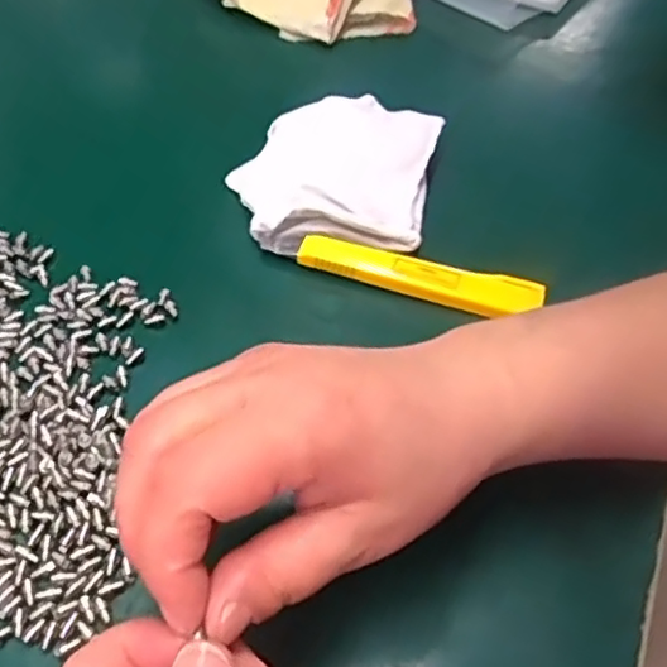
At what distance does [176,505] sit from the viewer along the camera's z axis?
194 millimetres

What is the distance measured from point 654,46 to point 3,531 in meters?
0.505

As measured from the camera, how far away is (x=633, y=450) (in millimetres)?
302

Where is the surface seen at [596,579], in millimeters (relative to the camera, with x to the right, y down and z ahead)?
(94, 90, 304)

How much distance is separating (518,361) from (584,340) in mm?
29

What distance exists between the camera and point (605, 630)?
29.2 cm

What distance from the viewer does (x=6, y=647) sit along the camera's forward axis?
267 mm

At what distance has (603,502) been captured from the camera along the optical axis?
31.8cm

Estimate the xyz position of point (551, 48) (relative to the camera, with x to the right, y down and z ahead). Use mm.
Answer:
(136, -184, 517)

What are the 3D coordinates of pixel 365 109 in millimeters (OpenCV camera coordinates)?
(15, -123, 426)

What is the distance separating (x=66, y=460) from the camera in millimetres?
307

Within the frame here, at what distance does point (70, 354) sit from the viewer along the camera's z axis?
1.115 ft

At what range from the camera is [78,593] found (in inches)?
10.97

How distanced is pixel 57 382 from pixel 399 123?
226 mm

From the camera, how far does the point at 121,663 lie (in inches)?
8.43

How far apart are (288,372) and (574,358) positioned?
0.104 metres
